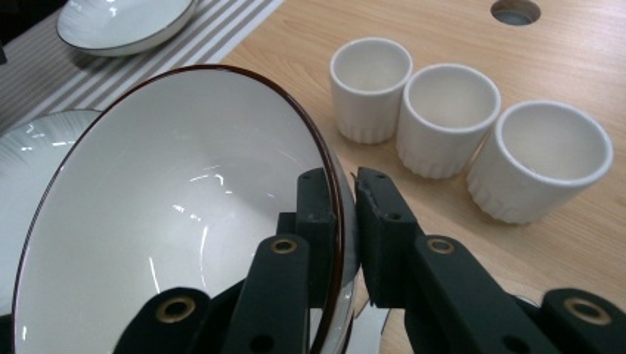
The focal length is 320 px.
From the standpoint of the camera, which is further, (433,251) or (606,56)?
(606,56)

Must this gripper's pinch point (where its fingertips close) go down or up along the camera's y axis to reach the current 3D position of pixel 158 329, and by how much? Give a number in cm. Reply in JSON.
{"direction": "down", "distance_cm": 1.8}

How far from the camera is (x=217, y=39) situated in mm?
386

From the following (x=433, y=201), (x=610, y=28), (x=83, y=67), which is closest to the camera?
(x=433, y=201)

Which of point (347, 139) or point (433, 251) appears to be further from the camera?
point (347, 139)

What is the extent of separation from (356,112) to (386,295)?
187mm

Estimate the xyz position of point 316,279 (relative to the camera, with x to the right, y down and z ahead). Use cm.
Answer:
(0.1, 2.5, 7.7)

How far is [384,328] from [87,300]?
16.8 centimetres

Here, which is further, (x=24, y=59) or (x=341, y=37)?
(x=24, y=59)

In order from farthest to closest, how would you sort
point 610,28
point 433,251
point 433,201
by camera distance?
point 610,28
point 433,201
point 433,251

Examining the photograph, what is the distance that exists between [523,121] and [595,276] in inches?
4.55

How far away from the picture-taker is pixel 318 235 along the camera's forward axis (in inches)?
3.01

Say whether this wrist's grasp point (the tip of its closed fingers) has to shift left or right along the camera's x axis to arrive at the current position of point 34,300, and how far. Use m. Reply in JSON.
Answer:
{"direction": "left", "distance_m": 0.127}

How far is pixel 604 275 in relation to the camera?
0.21 m

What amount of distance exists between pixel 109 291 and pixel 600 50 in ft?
1.47

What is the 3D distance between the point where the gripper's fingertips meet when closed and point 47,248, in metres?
0.14

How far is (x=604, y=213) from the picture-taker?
0.769 feet

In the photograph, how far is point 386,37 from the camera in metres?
0.35

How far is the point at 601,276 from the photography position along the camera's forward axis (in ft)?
0.70

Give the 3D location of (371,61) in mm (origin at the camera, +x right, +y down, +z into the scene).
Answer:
(50, -96, 268)

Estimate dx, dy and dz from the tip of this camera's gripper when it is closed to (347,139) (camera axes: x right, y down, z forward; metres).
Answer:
(0.024, -0.040, 0.181)

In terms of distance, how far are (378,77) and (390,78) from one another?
0.51 inches

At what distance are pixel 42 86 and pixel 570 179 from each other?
535 mm

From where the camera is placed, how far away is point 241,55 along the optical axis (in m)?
0.37

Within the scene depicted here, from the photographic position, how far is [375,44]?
0.842ft

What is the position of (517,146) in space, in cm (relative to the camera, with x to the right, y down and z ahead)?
(15.0, -2.1, 23.2)

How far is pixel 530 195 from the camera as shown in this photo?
0.644 ft
